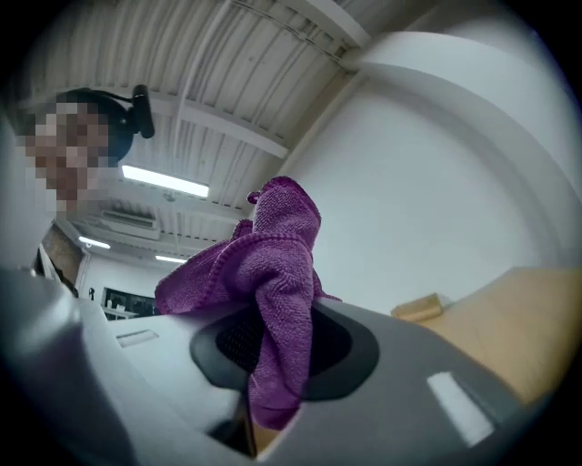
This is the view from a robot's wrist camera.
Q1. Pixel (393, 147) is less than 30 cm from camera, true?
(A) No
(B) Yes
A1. A

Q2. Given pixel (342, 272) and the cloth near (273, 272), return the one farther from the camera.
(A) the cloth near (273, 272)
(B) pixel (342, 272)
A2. B

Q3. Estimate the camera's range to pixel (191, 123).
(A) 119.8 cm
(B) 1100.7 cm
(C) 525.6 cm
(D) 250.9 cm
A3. A

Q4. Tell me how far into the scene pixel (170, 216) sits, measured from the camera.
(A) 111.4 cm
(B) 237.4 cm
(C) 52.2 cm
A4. B

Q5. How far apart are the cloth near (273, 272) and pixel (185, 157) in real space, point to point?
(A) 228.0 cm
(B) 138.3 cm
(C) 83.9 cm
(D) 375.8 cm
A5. A

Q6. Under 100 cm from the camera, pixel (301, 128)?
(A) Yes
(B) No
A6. B

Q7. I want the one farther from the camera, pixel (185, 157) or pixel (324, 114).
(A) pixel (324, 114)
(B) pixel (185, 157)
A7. B

